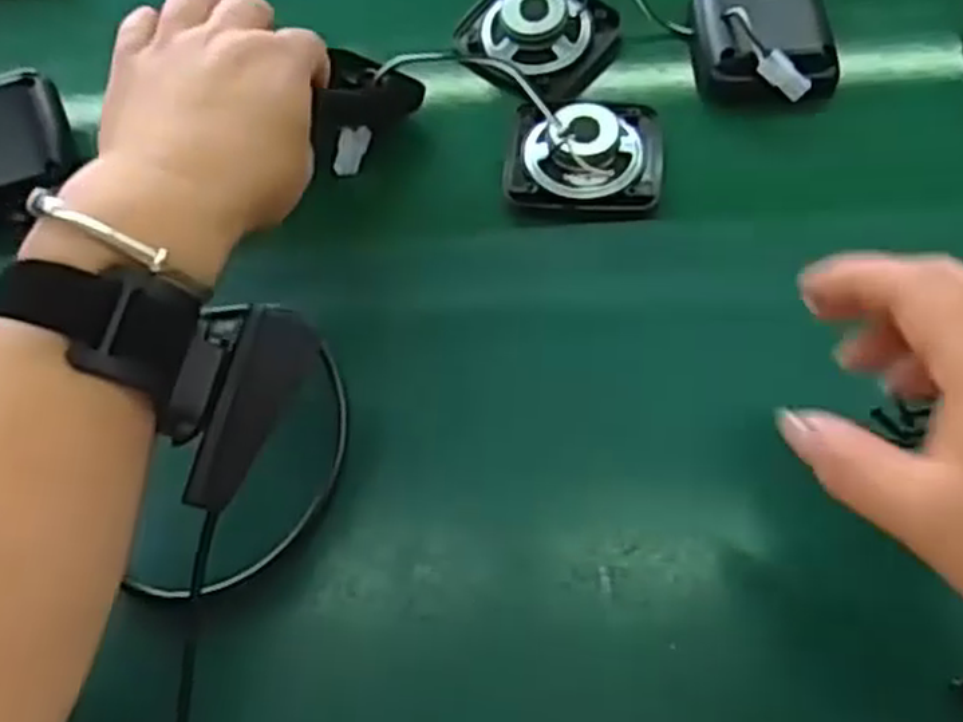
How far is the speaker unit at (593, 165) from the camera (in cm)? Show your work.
Edge pixels: (506, 165), (664, 164)
Physical size: about 7.3 cm
Apparent size = sqrt((664 - 506)^2 + (165 - 164)^2) = 158 px
Focal length: about 970 px
Depth = focal length * physical size / apparent size = 970 * 7.3 / 158 = 44.8 cm
